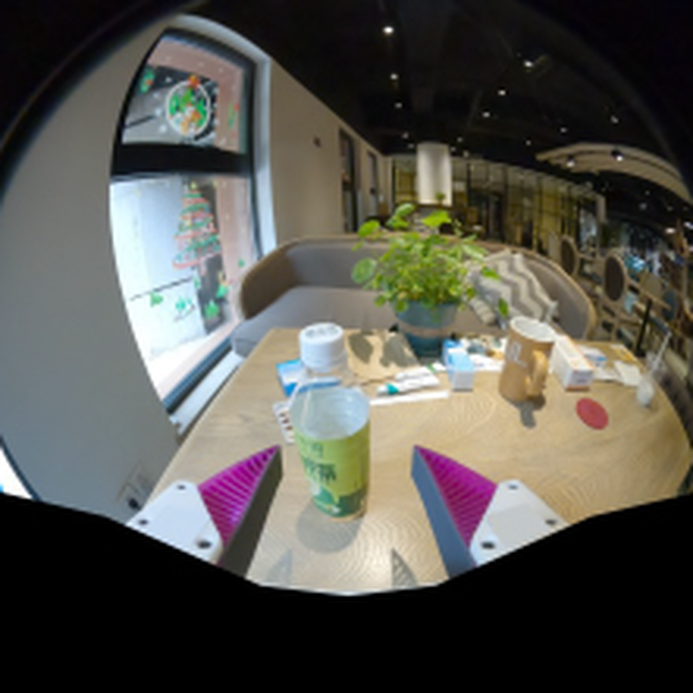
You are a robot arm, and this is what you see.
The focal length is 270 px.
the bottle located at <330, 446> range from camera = 0.19 metres
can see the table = yep
